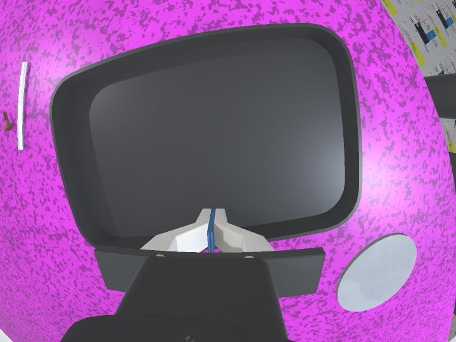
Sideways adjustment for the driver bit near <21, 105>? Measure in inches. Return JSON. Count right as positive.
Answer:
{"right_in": -6.8}
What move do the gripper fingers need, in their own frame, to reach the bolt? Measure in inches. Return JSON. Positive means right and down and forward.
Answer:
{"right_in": -7.6, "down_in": -2.8, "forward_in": 0.5}
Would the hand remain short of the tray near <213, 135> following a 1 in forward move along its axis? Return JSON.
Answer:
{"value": false}
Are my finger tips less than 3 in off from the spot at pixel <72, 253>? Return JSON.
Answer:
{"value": false}
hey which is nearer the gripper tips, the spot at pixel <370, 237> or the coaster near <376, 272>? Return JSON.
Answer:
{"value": "spot at pixel <370, 237>"}
